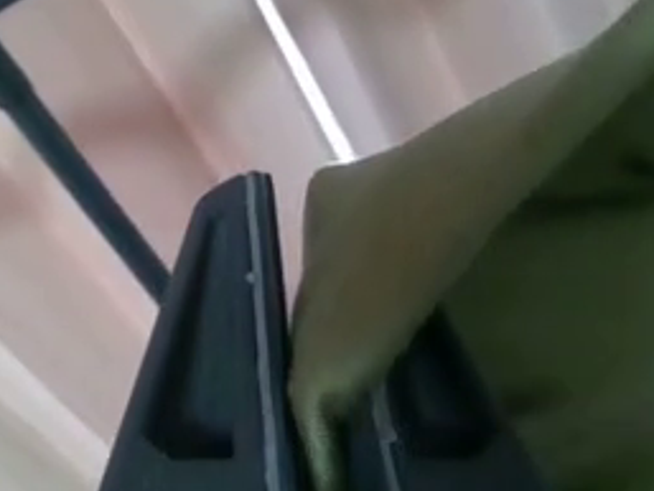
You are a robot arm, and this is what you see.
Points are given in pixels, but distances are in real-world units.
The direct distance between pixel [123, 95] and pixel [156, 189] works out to 97 millimetres.
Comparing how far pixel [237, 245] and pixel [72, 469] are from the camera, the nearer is pixel [237, 245].
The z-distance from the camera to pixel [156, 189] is 765 millimetres.
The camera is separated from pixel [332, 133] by 727 millimetres.
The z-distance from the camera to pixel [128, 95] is 713 millimetres.
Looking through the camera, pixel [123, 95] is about 711 millimetres away.
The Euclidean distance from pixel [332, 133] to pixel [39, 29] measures 258 millimetres.
